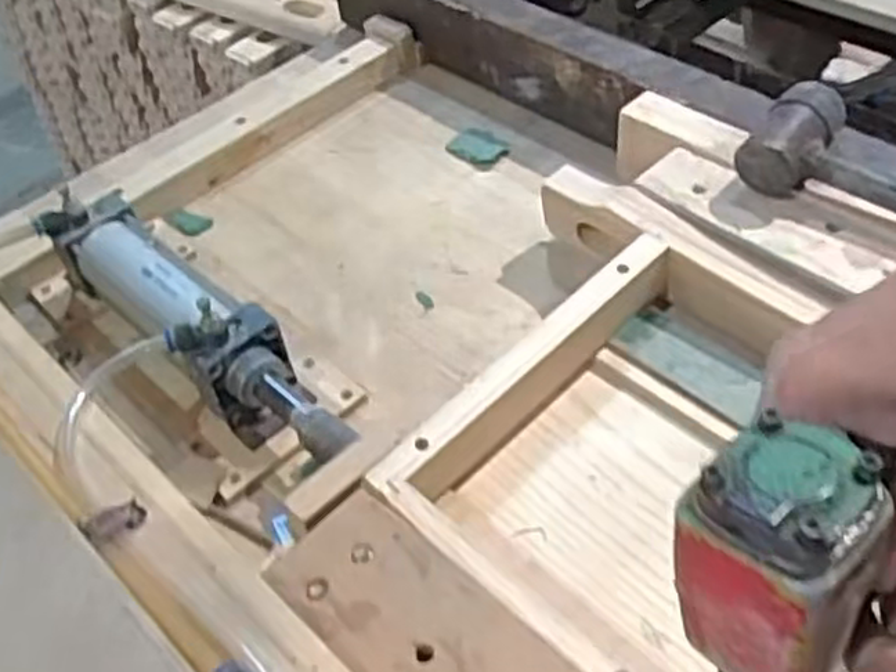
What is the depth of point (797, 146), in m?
0.642
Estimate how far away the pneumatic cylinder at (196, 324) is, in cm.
66.9
